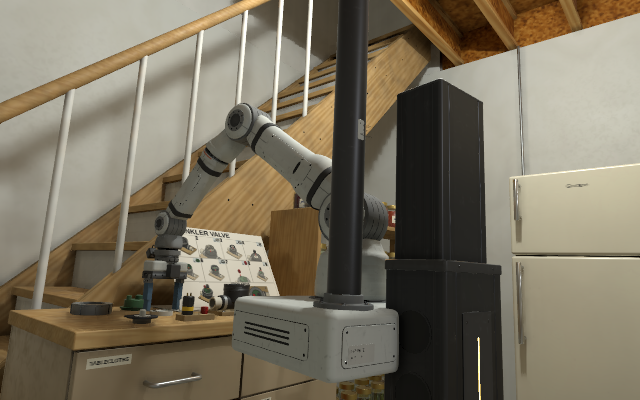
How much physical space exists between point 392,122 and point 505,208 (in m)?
1.220

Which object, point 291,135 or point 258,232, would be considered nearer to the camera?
point 258,232

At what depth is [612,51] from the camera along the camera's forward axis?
2.602 m

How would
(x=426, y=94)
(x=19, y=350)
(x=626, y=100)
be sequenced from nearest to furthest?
(x=426, y=94)
(x=19, y=350)
(x=626, y=100)

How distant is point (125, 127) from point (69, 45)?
476 mm

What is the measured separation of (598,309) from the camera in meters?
1.635

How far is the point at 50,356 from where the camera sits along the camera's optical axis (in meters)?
0.882

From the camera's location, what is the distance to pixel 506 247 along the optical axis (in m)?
2.823

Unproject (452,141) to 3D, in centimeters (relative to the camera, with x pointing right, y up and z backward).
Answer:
(20.7, 9.1, -64.7)

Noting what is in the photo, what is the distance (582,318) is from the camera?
1.665m

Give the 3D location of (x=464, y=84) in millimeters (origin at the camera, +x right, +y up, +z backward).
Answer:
(1122, 897, -3213)

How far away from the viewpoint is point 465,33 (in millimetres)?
3332

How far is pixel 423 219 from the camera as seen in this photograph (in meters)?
0.630

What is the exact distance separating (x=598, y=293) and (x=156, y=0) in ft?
9.124

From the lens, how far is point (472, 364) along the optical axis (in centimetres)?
58.9

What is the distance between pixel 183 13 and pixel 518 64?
2323 mm

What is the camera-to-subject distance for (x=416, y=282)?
60.7cm

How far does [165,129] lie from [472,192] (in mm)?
2223

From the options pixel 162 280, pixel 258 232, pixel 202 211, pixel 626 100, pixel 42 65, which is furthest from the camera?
pixel 626 100

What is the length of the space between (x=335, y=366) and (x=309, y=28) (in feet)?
6.706

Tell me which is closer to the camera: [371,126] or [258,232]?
[258,232]

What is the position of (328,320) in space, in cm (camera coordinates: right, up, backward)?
(1.1, -15.6, -53.6)

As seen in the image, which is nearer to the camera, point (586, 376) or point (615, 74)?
point (586, 376)
